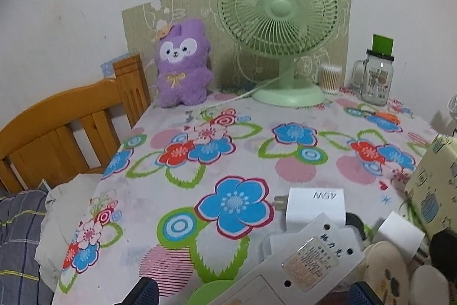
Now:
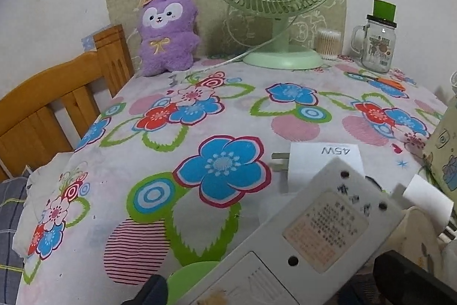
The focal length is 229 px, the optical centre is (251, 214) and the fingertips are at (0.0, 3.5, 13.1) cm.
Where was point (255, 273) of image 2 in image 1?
[262, 289]
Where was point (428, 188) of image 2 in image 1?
[401, 223]
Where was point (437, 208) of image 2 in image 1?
[407, 240]
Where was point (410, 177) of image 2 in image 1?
[388, 214]
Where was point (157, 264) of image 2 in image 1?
[184, 281]
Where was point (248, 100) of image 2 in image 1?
[256, 142]
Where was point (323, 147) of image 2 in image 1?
[314, 192]
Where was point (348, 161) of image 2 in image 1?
[332, 210]
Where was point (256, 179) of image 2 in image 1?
[262, 216]
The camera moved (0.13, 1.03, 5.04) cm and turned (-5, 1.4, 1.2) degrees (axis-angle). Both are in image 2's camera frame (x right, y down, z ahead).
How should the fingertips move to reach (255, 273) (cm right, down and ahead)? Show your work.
Match in image 1: (262, 289)
Lens distortion: small
Without the rotation = (262, 289) rotated by (5, -1.4, -1.2) degrees = (258, 267)
Disparity in y = 267 - 273 = -6 px, too small to triangulate
Depth by eye ≈ 9.1 cm
Right of the camera = (x - centre x) * depth / focal length = (255 - 251) * 9.1 / 229 = 0.2 cm
Down from the camera = (y - centre y) * depth / focal length = (273 - 214) * 9.1 / 229 = 2.3 cm
From the fingertips = (right, down, depth) - fingertips = (0.2, 2.3, 9.1) - (0.0, 3.5, 13.1) = (0.2, -1.2, -4.0) cm
Would the fingertips close on that exact spot? no
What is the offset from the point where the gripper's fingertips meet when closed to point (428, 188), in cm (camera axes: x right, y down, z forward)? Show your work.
Match in image 1: (401, 223)
Lens distortion: too large to triangulate
Depth by eye ≈ 14.6 cm
Right of the camera ≈ 14.5 cm
Down from the camera ≈ -2.1 cm
From the fingertips = (right, down, depth) - fingertips = (14.5, -2.1, 14.6) - (0.0, 3.5, 13.1) = (14.5, -5.6, 1.5) cm
Would the fingertips close on that exact spot? no
